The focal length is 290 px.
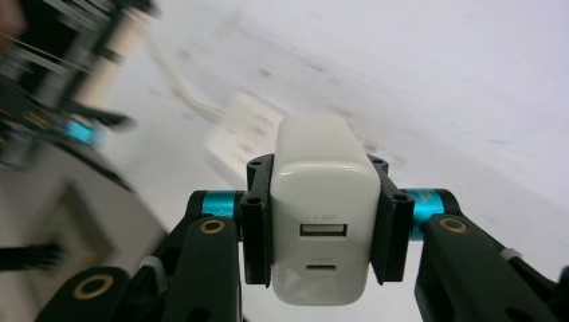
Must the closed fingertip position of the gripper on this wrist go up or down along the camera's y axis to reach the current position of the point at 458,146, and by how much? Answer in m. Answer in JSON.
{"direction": "up", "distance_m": 0.023}

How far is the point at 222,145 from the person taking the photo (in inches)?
14.60

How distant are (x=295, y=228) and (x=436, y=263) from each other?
38 mm

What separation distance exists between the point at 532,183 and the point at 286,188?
0.893 ft

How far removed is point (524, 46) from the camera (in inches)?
10.88

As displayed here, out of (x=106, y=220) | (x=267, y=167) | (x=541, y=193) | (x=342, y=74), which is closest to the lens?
(x=267, y=167)

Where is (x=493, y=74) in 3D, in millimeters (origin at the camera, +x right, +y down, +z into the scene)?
(205, -85, 283)

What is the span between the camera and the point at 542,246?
238mm

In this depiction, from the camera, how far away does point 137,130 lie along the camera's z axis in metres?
0.504

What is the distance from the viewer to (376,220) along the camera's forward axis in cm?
8.9

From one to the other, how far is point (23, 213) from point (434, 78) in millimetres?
2652

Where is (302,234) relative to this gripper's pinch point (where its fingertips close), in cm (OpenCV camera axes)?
(-0.3, 1.4, -2.3)

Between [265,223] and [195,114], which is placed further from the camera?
[195,114]

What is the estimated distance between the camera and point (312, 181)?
8.2cm

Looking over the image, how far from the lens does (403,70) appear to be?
1.058 ft

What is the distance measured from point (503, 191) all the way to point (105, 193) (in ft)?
6.142

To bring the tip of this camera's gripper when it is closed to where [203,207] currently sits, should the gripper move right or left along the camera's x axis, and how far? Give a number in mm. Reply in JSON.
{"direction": "left", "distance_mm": 33}

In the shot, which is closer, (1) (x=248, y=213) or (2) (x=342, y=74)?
(1) (x=248, y=213)

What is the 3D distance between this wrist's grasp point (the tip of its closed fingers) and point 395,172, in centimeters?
21.8

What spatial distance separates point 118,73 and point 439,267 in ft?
2.126

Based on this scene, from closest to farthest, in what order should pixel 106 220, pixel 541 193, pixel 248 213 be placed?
pixel 248 213
pixel 541 193
pixel 106 220

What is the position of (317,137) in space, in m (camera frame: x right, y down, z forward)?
(0.012, -0.009, 0.105)

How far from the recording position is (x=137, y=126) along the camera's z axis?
1.660 ft

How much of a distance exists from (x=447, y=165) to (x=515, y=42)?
0.136 metres

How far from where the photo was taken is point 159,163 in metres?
0.461

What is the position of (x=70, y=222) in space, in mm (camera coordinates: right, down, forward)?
(-1294, 367, 1756)
